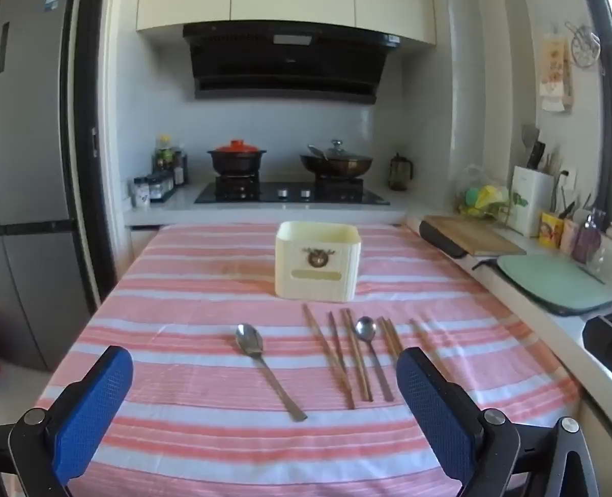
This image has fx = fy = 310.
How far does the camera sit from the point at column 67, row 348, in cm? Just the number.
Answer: 104.5
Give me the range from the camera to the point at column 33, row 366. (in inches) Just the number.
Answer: 41.7
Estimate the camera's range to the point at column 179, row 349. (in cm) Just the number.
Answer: 44.2
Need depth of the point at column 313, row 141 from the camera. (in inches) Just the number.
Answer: 60.6
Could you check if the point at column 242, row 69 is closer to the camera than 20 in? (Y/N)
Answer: N.
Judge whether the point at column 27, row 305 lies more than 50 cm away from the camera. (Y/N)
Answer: Y.
